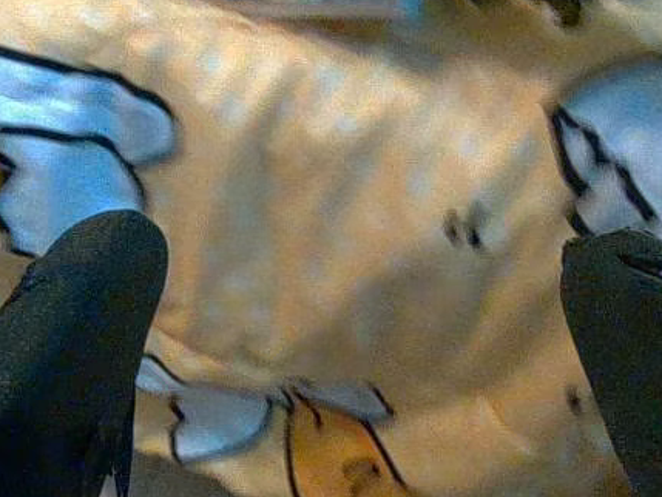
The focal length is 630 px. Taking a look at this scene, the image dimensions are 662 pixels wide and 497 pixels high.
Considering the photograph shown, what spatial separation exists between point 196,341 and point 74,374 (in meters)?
0.342

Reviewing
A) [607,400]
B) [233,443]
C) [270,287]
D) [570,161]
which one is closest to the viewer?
[607,400]

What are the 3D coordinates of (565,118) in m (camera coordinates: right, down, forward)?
(0.107, -0.060, 0.291)

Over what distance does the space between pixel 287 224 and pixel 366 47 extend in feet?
0.324

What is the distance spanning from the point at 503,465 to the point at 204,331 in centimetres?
20.1

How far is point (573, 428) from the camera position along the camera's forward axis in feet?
1.206

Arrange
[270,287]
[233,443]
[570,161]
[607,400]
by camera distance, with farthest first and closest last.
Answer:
1. [233,443]
2. [270,287]
3. [570,161]
4. [607,400]

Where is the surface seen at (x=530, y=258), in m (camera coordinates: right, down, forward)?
(0.096, 0.005, 0.311)

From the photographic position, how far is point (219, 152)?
0.316 meters

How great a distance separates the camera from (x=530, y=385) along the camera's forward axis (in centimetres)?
36.4

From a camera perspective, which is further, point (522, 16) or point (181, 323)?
point (181, 323)

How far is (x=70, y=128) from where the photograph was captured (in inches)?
12.75

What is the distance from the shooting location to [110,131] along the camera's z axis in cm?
32.7

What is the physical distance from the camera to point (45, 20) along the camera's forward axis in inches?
12.31

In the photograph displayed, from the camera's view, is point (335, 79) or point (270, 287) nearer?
point (335, 79)

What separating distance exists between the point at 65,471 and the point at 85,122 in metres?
0.287

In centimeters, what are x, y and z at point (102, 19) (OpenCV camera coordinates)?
(-11.5, -11.5, 31.0)

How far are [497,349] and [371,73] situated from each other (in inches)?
6.58

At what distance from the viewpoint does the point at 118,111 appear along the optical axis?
1.056 ft

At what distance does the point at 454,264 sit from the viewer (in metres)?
0.318

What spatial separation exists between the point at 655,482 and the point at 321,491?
455 mm

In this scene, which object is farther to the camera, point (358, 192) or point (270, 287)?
point (270, 287)

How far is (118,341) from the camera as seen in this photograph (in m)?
0.081
